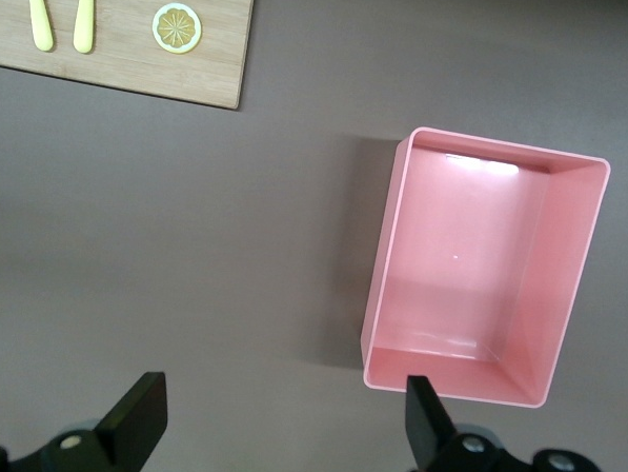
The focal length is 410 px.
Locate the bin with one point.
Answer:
[384, 264]

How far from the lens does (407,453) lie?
642 millimetres

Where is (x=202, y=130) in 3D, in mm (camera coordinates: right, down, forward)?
(-150, -142, 545)

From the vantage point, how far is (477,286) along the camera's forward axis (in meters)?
0.594

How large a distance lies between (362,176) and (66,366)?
515 mm

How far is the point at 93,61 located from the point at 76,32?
36 millimetres

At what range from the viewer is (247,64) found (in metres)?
0.532

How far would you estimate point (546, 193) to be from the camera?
570 millimetres

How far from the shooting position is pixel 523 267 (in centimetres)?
59.0

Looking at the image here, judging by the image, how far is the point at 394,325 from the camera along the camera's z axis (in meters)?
0.603

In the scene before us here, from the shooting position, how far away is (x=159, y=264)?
577 mm

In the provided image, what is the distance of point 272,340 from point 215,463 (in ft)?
0.740

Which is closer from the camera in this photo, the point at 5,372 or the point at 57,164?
the point at 57,164

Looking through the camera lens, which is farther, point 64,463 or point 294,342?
point 294,342

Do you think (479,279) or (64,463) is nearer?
(64,463)

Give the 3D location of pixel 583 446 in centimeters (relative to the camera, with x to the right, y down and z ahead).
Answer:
(43.2, 33.7, 64.6)

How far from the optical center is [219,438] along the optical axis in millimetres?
630

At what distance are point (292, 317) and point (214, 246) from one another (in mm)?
154
